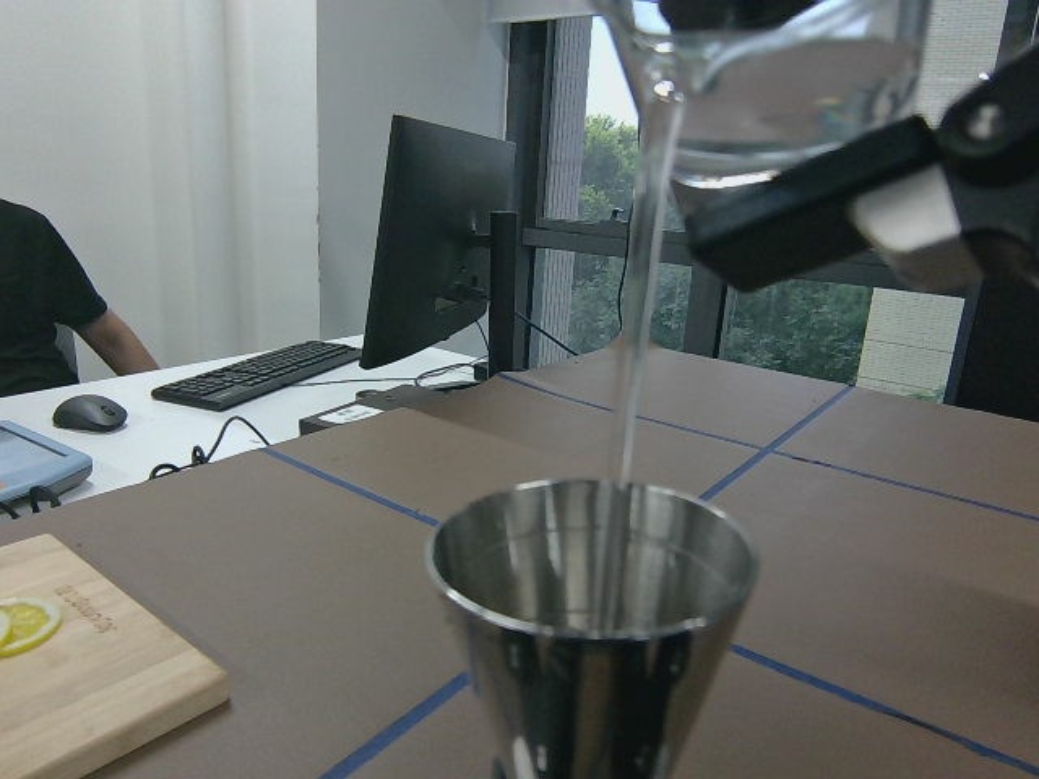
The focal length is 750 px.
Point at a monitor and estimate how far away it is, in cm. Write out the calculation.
Location: (445, 218)
Edges: (436, 342), (463, 131)
Size in the image = sqrt((463 - 436)**2 + (342 - 131)**2) = 213 px
Physical size ~ 30.9 cm
Distance from the camera = focal length * physical size / size in the image = 750 * 30.9 / 213 = 108.8 cm
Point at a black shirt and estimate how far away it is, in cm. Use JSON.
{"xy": [44, 284], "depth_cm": 148.3}
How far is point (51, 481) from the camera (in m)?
0.856
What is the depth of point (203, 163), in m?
2.408
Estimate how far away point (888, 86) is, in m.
0.111
